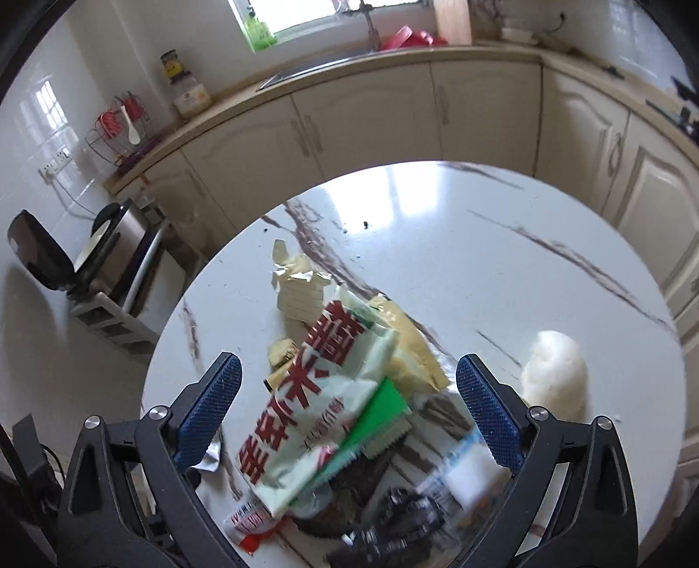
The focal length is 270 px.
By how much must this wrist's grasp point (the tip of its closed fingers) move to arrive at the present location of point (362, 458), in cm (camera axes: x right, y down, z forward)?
(1.1, 8.4, 2.7)

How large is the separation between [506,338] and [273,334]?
202 mm

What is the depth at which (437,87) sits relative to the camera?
671 millimetres

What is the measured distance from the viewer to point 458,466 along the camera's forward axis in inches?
5.38

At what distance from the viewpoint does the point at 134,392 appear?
81.2cm

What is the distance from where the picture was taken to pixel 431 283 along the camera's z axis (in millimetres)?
227

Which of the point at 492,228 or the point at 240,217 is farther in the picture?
the point at 240,217

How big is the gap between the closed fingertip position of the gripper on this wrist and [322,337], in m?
0.016

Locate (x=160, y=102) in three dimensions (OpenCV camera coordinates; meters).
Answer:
(-0.922, -0.907, 0.876)

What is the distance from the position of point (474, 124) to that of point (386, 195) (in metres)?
0.775

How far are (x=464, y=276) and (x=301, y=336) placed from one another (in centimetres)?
15.4

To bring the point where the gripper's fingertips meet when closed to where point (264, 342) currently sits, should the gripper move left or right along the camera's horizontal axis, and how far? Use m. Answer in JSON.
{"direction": "left", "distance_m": 0.075}

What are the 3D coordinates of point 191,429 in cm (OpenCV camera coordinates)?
(-4.9, 4.7, 6.6)

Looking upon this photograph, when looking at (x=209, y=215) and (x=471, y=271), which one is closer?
(x=471, y=271)

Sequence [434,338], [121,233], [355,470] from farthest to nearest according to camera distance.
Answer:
[121,233] > [434,338] > [355,470]

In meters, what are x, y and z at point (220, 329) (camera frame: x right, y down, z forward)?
(-0.133, 0.050, 0.262)

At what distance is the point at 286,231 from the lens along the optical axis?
1.066 feet

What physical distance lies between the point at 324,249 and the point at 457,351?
17.1 cm

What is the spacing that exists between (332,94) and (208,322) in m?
0.776

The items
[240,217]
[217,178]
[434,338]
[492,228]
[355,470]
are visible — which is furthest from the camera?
[240,217]

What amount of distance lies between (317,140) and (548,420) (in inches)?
37.20

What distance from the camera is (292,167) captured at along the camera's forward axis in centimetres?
90.2

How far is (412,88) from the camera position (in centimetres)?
68.2

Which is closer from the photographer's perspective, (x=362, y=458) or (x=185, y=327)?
(x=362, y=458)

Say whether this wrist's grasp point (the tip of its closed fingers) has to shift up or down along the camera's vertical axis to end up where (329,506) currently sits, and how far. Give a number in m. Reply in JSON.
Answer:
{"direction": "down", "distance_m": 0.118}

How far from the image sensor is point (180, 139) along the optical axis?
73.7 cm

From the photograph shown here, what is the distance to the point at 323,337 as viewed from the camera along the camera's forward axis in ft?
0.437
